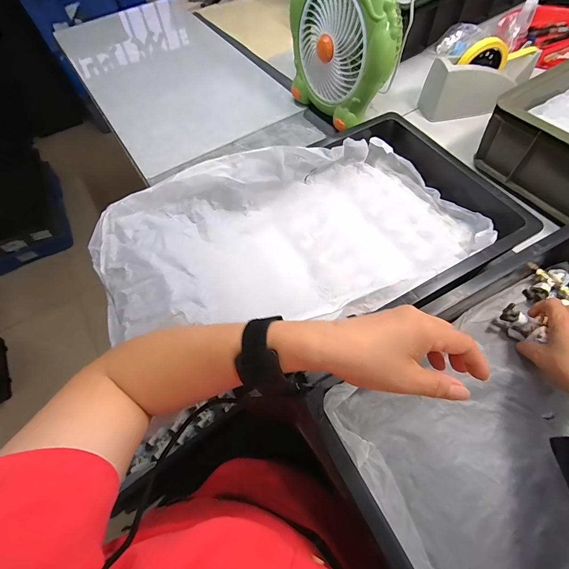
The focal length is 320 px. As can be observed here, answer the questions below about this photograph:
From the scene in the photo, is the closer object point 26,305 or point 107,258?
point 107,258

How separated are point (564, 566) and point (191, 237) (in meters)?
0.530

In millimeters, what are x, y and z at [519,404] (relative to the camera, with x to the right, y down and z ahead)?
(281, 144, 379)

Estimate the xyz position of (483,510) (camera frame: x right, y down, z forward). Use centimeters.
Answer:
(21.0, 23.8, 33.3)

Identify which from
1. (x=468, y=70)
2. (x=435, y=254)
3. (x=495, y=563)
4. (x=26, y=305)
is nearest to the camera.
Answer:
(x=495, y=563)

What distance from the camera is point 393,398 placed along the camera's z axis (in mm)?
387

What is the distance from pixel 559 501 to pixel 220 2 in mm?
1324

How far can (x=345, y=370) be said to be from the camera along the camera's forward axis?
0.718 feet

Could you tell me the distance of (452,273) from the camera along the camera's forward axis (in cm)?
37.9

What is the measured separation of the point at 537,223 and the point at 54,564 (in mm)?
558

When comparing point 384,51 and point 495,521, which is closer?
point 495,521

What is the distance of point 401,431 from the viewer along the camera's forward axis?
1.217 ft

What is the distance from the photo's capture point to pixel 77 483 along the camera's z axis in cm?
19.7

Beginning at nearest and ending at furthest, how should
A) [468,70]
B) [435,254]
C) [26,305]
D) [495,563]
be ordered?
1. [495,563]
2. [435,254]
3. [468,70]
4. [26,305]

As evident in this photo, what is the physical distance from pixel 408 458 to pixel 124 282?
0.385 meters

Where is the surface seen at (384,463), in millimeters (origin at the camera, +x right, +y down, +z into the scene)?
(111, 200, 354)

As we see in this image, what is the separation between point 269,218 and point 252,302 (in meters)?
0.152

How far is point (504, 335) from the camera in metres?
0.422

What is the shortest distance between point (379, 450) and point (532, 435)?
179 millimetres

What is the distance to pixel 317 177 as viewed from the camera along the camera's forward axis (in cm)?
51.9

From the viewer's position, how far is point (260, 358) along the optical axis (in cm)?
24.6

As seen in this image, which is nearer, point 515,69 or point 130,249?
point 130,249

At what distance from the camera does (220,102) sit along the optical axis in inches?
26.83
